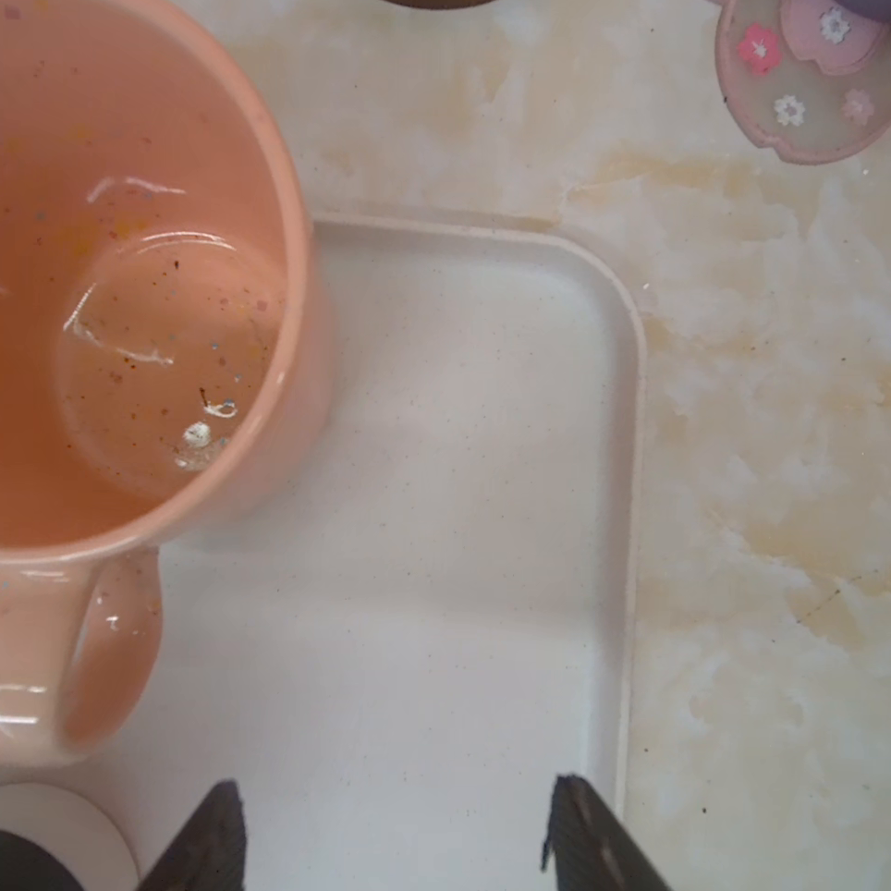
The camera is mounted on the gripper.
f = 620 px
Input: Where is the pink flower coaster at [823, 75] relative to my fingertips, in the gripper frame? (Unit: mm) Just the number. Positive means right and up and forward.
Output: [+142, +105, +178]
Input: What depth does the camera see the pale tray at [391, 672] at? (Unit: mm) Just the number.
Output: 189
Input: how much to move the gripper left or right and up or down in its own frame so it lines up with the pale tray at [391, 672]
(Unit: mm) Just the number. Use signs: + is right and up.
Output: [-1, -48]
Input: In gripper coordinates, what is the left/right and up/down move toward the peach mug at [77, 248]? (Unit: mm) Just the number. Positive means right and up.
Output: [-87, +63]
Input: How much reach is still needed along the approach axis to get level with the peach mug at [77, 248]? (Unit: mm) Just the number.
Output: 112
